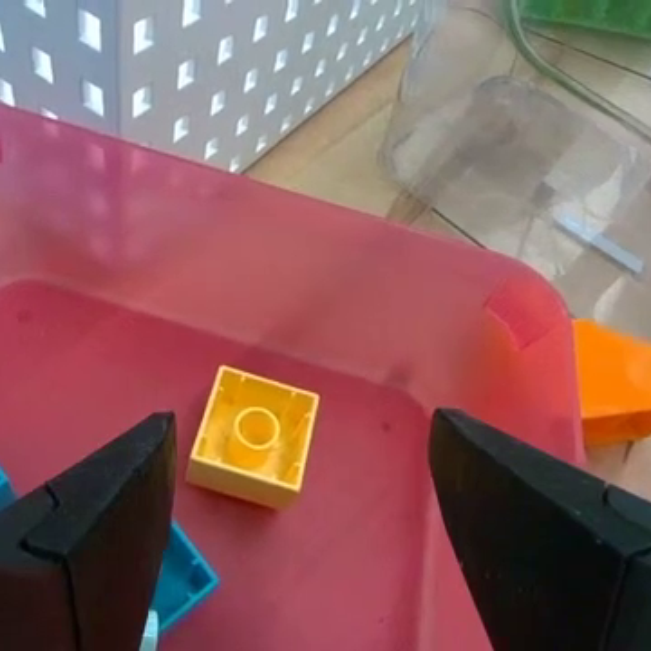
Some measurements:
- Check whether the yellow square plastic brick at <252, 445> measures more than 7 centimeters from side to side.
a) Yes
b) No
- b) No
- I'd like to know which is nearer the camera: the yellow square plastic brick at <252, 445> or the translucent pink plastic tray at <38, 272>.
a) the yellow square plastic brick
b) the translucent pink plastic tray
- a) the yellow square plastic brick
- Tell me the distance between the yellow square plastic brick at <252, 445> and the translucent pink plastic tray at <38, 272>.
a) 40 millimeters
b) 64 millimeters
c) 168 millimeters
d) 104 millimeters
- d) 104 millimeters
